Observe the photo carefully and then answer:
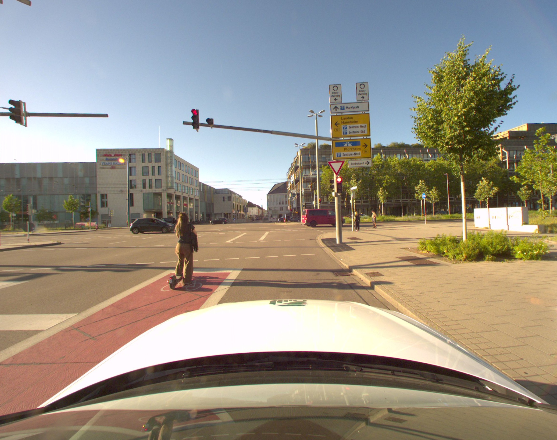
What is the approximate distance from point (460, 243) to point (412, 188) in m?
58.8

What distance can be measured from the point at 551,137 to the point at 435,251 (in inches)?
772

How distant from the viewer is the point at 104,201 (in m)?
62.1

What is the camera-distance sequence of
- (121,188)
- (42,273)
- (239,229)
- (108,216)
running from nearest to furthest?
(42,273) < (239,229) < (108,216) < (121,188)

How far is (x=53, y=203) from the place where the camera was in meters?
61.2

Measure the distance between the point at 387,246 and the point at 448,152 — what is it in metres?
3.96

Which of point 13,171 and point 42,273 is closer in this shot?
point 42,273

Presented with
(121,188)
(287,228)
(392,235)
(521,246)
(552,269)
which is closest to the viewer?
(552,269)

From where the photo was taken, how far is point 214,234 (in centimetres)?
1880

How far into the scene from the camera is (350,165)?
10.9m

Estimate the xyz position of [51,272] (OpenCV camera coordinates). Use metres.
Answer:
(-6.26, 1.43, 6.53)

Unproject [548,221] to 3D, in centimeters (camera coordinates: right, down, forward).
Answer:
(1951, 15, 1575)

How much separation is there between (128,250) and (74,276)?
4.98 metres

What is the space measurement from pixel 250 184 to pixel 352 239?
26946 millimetres

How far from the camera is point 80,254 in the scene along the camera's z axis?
9.61 metres

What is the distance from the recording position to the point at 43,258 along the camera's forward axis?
876cm

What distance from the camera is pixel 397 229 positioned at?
17.8 metres

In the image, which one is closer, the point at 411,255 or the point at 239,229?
the point at 411,255

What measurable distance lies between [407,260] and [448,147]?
397 cm

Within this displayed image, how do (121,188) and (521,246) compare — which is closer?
(521,246)

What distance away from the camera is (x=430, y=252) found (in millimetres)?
7352

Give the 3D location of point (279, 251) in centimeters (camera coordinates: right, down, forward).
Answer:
(5, 126, 939)

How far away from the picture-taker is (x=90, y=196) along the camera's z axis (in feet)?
202
